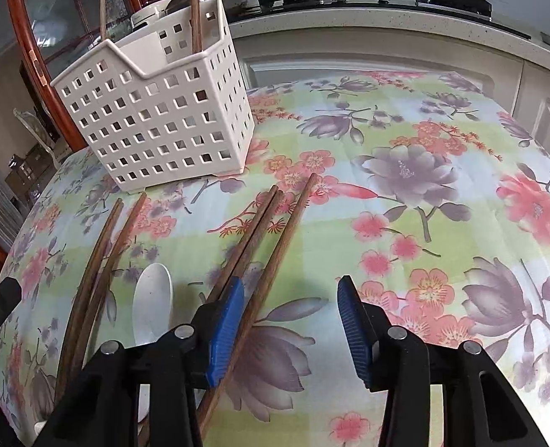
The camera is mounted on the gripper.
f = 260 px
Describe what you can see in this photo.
Several brown sticks that look like chopsticks and a white spoon lie on a table covered with a flower-patterned cloth. A white basket with small holes stands behind them with more sticks in it. Black gripper fingers reach in from the bottom of the view.
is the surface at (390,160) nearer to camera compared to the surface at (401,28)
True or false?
True
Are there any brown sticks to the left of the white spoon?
Yes, there are brown sticks to the left of the spoon.
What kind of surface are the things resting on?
A table with a floral cloth
